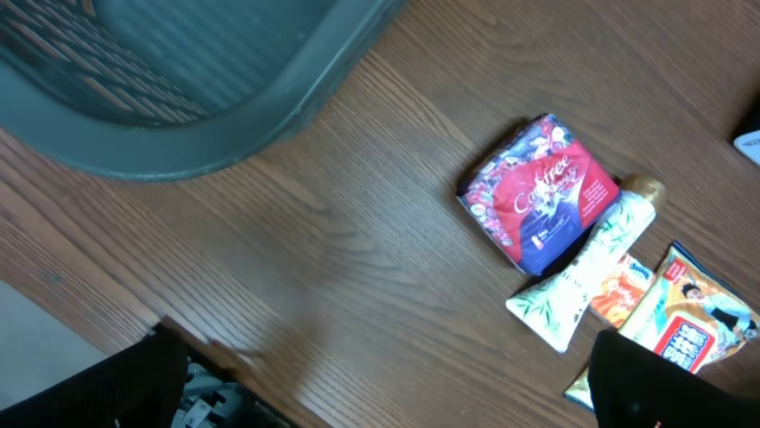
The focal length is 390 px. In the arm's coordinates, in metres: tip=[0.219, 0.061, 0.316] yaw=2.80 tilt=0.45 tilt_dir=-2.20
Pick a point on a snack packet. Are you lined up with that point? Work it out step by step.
Snack packet: pixel (626, 284)
Where the gripper would land: (339, 239)
Error right in the picture ≈ 0.317 m
Error up in the picture ≈ -0.047 m
Picture right, in the arm's axes = (cos(yaw), sin(yaw)) = (cos(2.80), sin(2.80)) = (-0.942, 0.335)
Picture up, in the arm's axes = (-sin(yaw), cos(yaw)) = (-0.335, -0.942)
Move = error right × picture right + error up × picture up = 0.317 × (-0.942, 0.335) + (-0.047) × (-0.335, -0.942) = (-0.283, 0.150) m
Target = tip + move = (0.219, 0.061) + (-0.283, 0.150) = (-0.064, 0.211) m
Length of the move = √((-0.283)² + 0.150²) = 0.320 m
Lined up (within 0.02 m)? 0.320 ≥ 0.02, so no
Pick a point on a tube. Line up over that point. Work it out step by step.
Tube: pixel (550, 304)
Where the gripper would land: (339, 239)
Error right in the picture ≈ 0.220 m
Error up in the picture ≈ -0.065 m
Picture right, in the arm's axes = (cos(yaw), sin(yaw)) = (cos(2.80), sin(2.80)) = (-0.942, 0.335)
Picture up, in the arm's axes = (-sin(yaw), cos(yaw)) = (-0.335, -0.942)
Move = error right × picture right + error up × picture up = 0.220 × (-0.942, 0.335) + (-0.065) × (-0.335, -0.942) = (-0.185, 0.135) m
Target = tip + move = (0.219, 0.061) + (-0.185, 0.135) = (0.034, 0.196) m
Length of the move = √((-0.185)² + 0.135²) = 0.229 m
Lined up already (within 0.02 m)? 0.229 ≥ 0.02, so no
